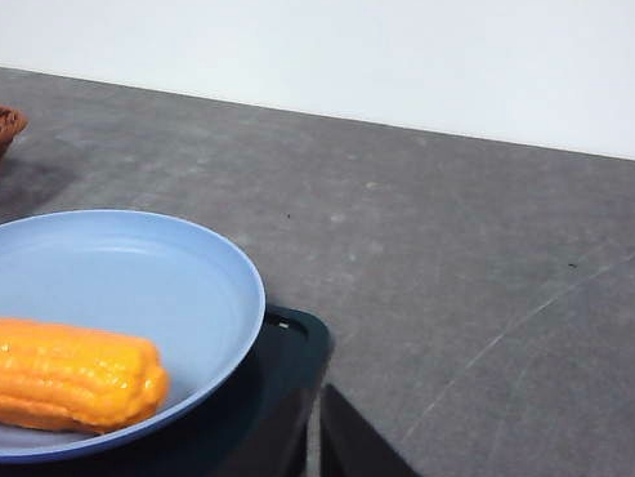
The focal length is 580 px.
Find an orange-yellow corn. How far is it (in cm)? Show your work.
Location: (23, 373)
Opposite edges: (21, 427), (32, 321)
Size in pixels = √((32 − 21)² + (427 − 321)²) = 107 px
Real size ≈ 4.6 cm
Depth = focal length × real size ÷ size in pixels = 580 × 4.6 ÷ 107 = 24.9 cm
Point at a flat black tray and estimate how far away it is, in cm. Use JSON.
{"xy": [276, 382], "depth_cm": 30.6}
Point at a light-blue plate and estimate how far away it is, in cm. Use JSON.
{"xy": [121, 271], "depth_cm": 37.1}
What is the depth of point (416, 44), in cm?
66.5
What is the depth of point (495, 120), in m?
0.688
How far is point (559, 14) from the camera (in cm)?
62.2
